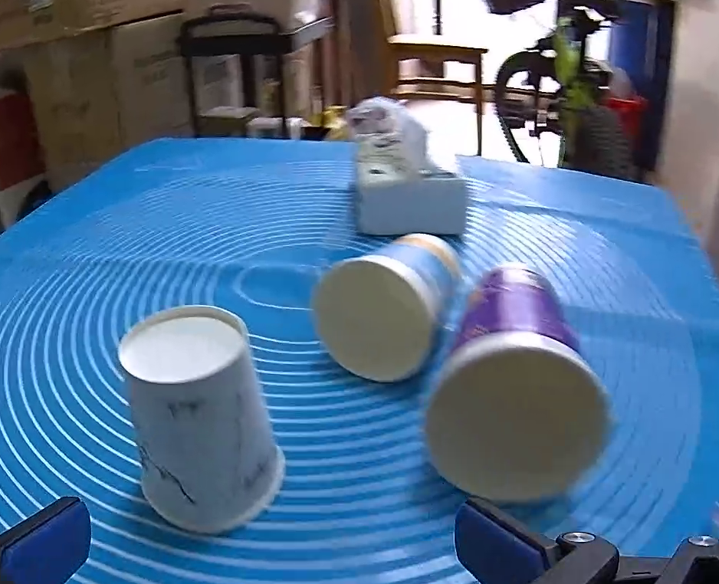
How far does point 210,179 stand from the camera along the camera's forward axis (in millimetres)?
601

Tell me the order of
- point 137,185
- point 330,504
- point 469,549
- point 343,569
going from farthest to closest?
1. point 137,185
2. point 330,504
3. point 343,569
4. point 469,549

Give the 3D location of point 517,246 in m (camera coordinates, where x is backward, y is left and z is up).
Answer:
(-0.470, -0.133, 0.040)

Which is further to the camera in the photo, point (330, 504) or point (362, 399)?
point (362, 399)

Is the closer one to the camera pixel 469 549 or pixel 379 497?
pixel 469 549

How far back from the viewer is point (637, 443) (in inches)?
10.92

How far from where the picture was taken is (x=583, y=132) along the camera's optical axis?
3.014 feet

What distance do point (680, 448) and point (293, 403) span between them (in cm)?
21.9

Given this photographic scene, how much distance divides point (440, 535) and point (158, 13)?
1.001 meters

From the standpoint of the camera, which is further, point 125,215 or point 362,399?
point 125,215

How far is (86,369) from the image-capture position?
32.4 centimetres

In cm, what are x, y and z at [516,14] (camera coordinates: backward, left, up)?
(-142.1, -45.0, 77.4)

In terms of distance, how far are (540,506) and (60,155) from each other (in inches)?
42.07

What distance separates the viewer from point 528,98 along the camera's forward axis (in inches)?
62.47

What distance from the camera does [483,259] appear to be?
44.7 centimetres

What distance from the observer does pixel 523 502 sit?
241 millimetres

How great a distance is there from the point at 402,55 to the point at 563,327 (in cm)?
189.9

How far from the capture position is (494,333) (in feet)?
0.774

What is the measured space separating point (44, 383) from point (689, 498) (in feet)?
1.226

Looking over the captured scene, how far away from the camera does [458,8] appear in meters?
2.800

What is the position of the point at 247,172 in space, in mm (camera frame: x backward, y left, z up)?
(-618, 121, 134)

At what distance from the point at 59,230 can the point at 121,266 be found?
13.2 centimetres

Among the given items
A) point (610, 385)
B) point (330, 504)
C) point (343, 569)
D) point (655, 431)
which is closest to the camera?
point (343, 569)
